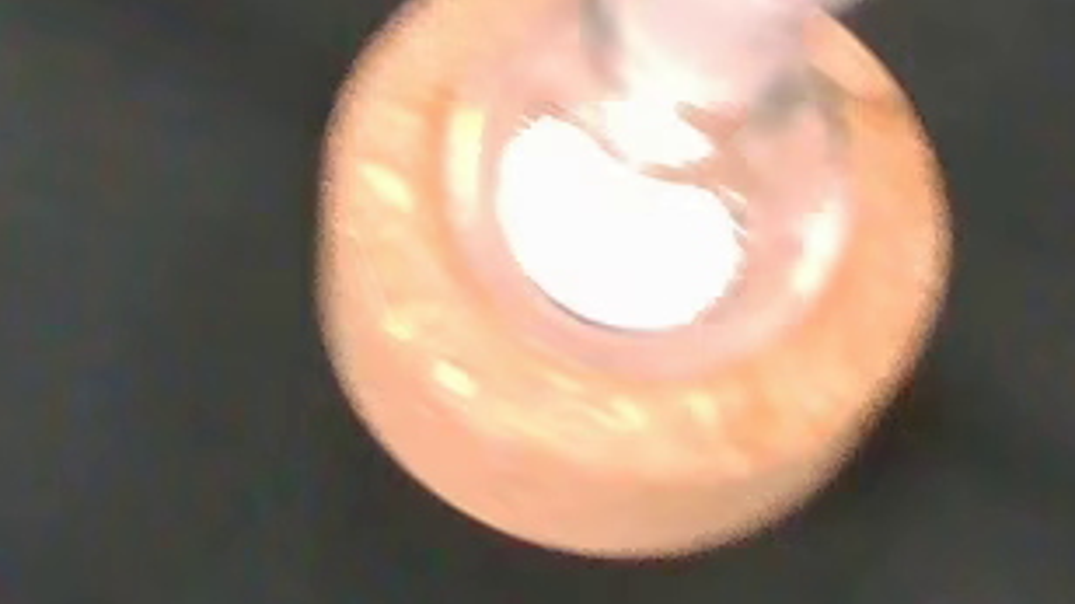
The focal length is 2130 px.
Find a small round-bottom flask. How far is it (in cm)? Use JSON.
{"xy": [633, 211], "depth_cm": 25.8}
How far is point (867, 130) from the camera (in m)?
0.274
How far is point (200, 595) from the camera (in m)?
0.267
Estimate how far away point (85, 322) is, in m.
0.277
